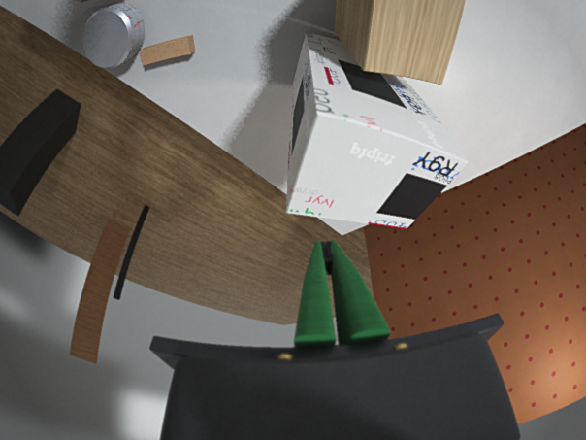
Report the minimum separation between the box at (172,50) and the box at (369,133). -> 128mm.
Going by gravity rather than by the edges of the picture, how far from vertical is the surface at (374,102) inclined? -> 0°.
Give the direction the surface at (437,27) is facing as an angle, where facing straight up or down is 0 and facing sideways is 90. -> 0°.
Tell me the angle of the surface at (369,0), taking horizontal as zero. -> 89°.
